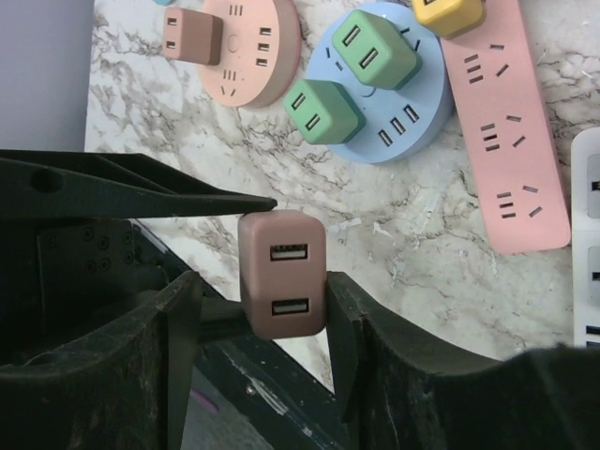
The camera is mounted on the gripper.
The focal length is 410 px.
(1) With a dark bar growing down from the image's top, would the plug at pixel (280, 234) stay uncovered longer than the pink power strip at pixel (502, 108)?
Solution: yes
(2) Suppose the photo is turned upside down. Does the plug end up nearer the top than the pink power strip?
Solution: yes
(3) If the camera turned toward the pink power strip and badly overshot, from which edge of the view would the pink power strip leave, left or right?
Solution: left
(4) As the camera sees it, on which side, right or left, is the pink power strip free to be touched without a sideways swipe also catching the plug?
Solution: right
